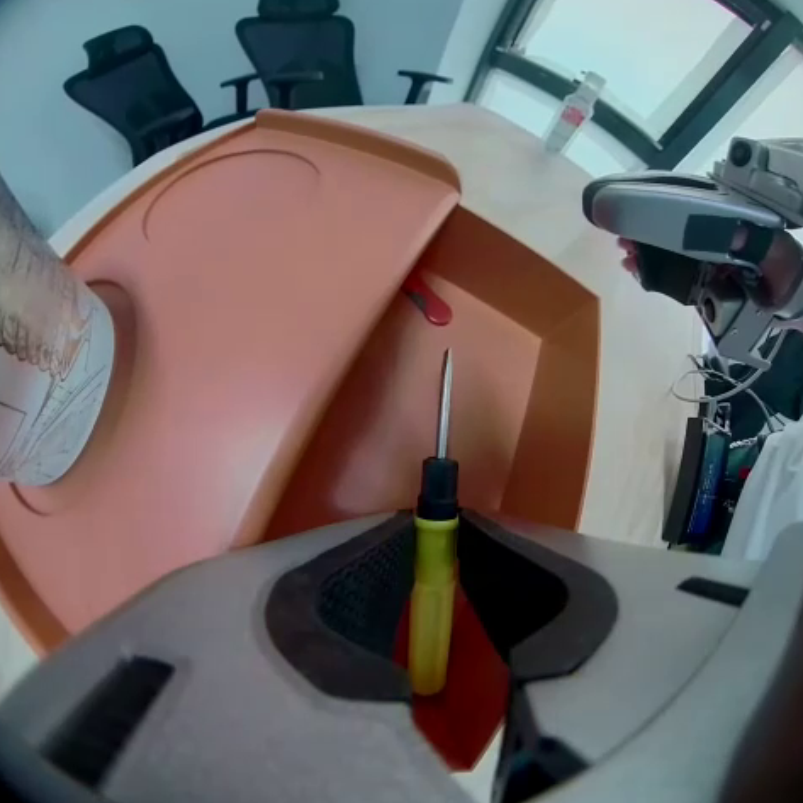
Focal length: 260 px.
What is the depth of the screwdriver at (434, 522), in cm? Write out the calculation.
Real size ≈ 1.7 cm
Opposite edges: (414, 521), (457, 524)
Apparent size = √((457 - 414)² + (524 - 521)²) = 43 px
Distance from the camera = focal length × real size / apparent size = 260 × 1.7 / 43 = 10.3 cm
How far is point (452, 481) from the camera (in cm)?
10.0
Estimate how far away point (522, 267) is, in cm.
14.1
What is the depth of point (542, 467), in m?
0.116
